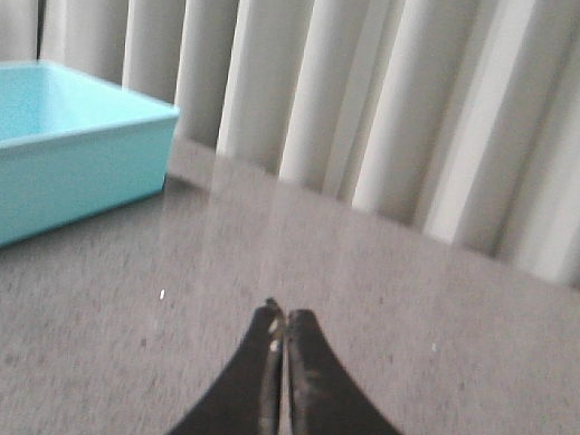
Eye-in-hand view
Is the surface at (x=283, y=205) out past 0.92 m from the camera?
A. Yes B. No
B

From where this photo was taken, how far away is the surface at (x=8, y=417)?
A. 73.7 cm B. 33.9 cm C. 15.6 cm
B

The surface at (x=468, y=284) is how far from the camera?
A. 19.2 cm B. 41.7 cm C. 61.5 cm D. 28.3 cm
C

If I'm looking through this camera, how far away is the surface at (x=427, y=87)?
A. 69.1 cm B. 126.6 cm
A

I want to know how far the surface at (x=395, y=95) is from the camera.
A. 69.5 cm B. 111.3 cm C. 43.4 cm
A

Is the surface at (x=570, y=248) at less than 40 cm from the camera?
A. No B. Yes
A

